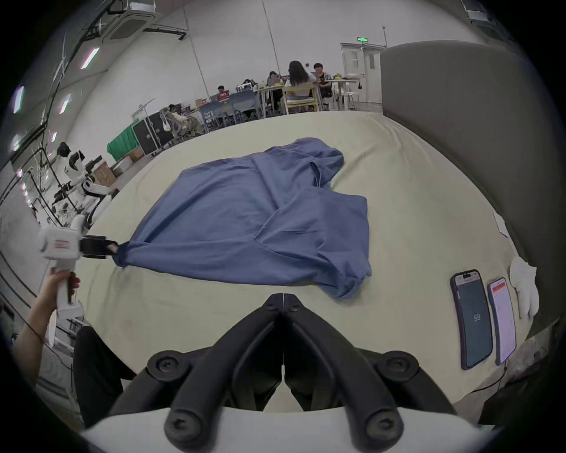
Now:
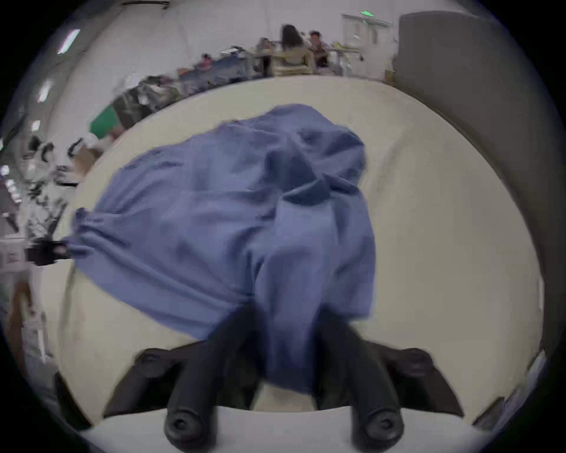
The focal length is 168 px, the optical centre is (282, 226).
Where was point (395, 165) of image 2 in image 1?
[359, 162]
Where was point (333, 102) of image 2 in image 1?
[330, 132]
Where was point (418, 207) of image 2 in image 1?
[368, 176]
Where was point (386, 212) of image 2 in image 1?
[351, 178]
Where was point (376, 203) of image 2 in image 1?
[347, 175]
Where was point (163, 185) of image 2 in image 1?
[234, 173]
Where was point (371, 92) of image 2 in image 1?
[358, 121]
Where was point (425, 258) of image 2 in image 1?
[369, 190]
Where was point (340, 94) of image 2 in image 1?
[335, 125]
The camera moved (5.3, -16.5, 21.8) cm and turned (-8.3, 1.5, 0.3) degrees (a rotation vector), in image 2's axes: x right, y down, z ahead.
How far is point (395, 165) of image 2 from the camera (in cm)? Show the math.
Same point in image 1: (359, 162)
Lens distortion: too large to triangulate
Depth by eye ≈ 19.6 cm
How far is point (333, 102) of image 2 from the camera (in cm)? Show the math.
Same point in image 1: (330, 132)
Lens distortion: too large to triangulate
Depth by eye ≈ 37.0 cm
